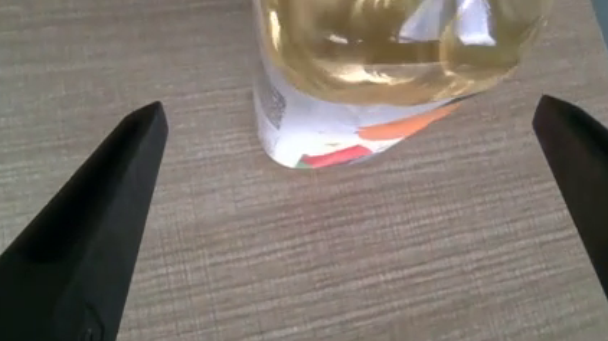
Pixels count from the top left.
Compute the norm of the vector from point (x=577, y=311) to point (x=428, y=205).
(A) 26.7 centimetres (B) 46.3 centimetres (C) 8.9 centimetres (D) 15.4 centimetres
(C)
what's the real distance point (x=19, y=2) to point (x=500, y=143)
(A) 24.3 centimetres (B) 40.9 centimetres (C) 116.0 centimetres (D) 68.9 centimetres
(A)
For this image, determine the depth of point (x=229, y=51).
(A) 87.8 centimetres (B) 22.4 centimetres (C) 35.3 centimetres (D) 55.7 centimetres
(B)
